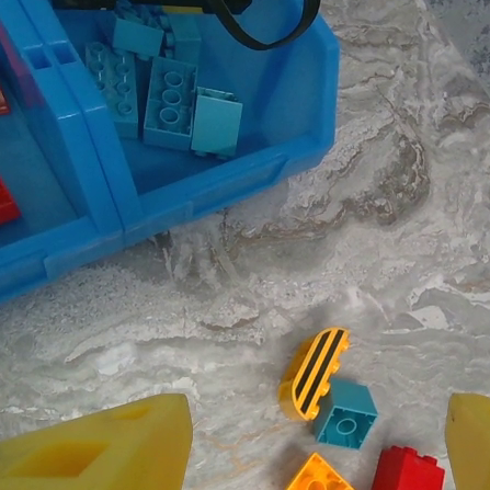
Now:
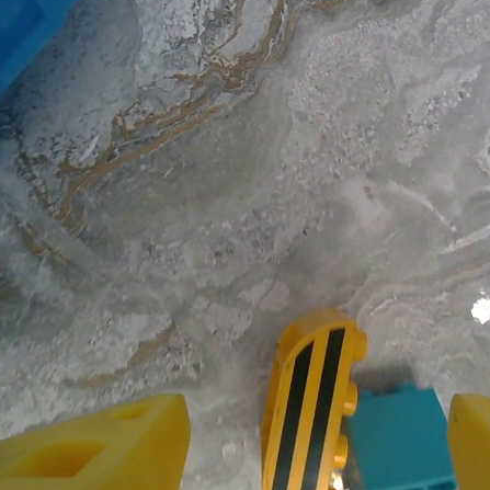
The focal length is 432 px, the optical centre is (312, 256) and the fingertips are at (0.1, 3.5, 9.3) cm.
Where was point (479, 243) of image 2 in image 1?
[399, 335]
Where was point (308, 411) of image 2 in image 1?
[320, 361]
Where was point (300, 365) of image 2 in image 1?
[323, 338]
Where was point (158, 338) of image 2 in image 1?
[249, 319]
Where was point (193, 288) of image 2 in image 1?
[272, 304]
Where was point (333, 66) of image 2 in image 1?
[357, 239]
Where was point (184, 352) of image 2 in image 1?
[258, 331]
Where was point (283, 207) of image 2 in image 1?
[321, 286]
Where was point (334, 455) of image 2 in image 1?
[323, 387]
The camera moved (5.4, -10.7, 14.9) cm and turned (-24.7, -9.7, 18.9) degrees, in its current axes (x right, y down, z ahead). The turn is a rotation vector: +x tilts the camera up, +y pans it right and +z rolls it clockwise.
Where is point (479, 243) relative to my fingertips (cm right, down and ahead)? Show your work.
Match in image 1: (399, 335)
Lens distortion: small
With the camera's turn undone = (399, 335) rotated by (24.7, 9.7, -18.9) degrees = (473, 99)
Shift in y = 99 − 243 = -144 px
Pixels from centre = 99 − 256 = -157 px
Depth = (focal length × move down − pixels from centre × move ahead) ÷ shift = (432 × (-10.7) − (-157) × 14.9) ÷ (-144) = (-4622.4 − (-2339.3)) ÷ (-144) = -2283.1 ÷ (-144) = 15.9 cm
Right of the camera = (x − centre x) × depth ÷ focal length = (479 − 312) × 15.9 ÷ 432 = 6.1 cm
Down from the camera = (y − centre y) × depth ÷ focal length = (243 − 256) × 15.9 ÷ 432 = -0.5 cm
Offset = (right, down, depth) − fingertips = (6.1, -0.5, 15.9) − (0.1, 3.5, 9.3) = (6.0, -4.0, 6.6) cm
Between the fingers? no
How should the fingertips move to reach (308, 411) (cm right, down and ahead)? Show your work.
Match in image 1: (320, 361)
Lens distortion: small
With the camera's turn undone = (320, 361) rotated by (24.7, 9.7, -18.9) degrees = (397, 154)
Shift in y = 154 − 411 = -257 px
Pixels from centre = 154 − 256 = -102 px
Depth = (focal length × move down − pixels from centre × move ahead) ÷ shift = (432 × (-10.7) − (-102) × 14.9) ÷ (-257) = (-4622.4 − (-1519.8)) ÷ (-257) = -3102.6 ÷ (-257) = 12.1 cm
Right of the camera = (x − centre x) × depth ÷ focal length = (308 − 312) × 12.1 ÷ 432 = -0.1 cm
Down from the camera = (y − centre y) × depth ÷ focal length = (411 − 256) × 12.1 ÷ 432 = 4.3 cm
Offset = (right, down, depth) − fingertips = (-0.1, 4.3, 12.1) − (0.1, 3.5, 9.3) = (-0.2, 0.8, 2.8) cm
Between the fingers? no
